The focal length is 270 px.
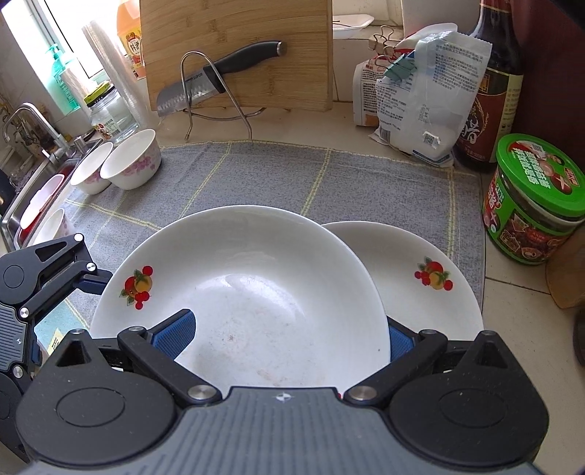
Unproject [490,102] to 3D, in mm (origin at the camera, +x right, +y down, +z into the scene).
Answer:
(193, -138, 170)

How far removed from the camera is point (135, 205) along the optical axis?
1.174 ft

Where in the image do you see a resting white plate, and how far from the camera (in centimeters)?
(421, 278), 18.2 centimeters

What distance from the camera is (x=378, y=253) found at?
0.200 m

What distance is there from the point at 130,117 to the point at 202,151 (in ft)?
1.021

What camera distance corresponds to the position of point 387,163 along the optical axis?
0.276 m

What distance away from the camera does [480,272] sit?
0.189 meters

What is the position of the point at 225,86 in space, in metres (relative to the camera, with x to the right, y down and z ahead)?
(-0.075, -0.210, 0.299)

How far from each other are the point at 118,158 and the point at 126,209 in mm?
106

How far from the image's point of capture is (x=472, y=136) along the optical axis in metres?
0.214

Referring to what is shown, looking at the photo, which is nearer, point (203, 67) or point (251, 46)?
point (251, 46)

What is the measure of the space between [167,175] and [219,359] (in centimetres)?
32.0

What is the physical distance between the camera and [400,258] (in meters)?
0.191

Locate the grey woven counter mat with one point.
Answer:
(278, 175)

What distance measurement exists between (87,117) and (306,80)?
0.597m

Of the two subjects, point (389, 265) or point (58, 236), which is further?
point (58, 236)

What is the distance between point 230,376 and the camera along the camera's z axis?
135 mm

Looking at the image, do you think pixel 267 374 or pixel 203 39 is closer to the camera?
pixel 267 374

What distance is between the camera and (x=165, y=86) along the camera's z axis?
14.60 inches
